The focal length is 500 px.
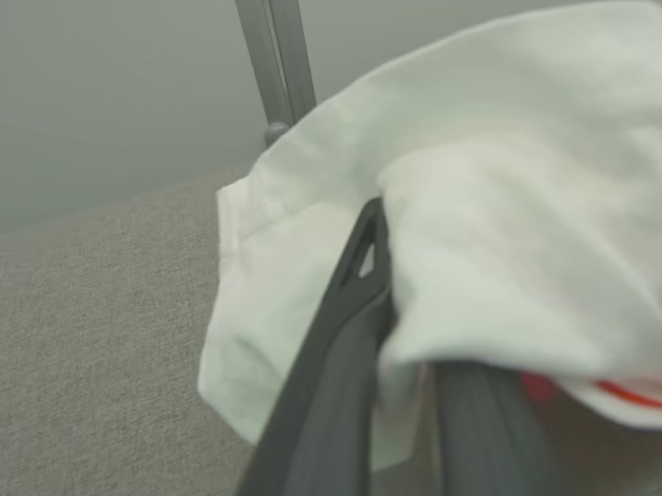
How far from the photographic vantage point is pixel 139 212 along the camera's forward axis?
349 mm

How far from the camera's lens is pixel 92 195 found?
662 millimetres

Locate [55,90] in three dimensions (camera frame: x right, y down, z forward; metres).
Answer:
(-0.312, -0.180, 0.573)

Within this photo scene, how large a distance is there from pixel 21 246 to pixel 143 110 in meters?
0.322

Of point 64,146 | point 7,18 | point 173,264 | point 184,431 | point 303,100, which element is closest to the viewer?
point 184,431

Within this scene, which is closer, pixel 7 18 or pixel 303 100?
pixel 7 18

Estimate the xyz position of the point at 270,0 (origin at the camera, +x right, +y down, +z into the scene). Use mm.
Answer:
(-75, -303, 583)

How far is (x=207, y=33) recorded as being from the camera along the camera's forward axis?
0.585 metres

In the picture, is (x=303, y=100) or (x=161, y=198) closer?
(x=161, y=198)

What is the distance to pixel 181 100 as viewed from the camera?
0.625 meters

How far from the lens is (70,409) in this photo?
0.235 m

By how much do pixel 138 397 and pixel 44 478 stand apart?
4.3 cm

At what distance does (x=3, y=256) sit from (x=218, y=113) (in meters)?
0.368

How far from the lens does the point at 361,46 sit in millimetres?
651

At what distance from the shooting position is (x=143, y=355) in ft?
0.818

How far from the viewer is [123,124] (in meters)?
0.619

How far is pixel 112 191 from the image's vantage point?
0.666 m

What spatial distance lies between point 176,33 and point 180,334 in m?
0.447

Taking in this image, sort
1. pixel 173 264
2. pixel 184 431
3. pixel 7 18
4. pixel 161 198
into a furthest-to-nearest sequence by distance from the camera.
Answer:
pixel 7 18
pixel 161 198
pixel 173 264
pixel 184 431

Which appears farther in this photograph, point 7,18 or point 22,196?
point 22,196

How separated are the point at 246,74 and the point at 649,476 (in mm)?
595

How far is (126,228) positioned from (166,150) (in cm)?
35.1

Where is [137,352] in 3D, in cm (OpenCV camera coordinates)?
(-9.1, 4.9, 25.2)
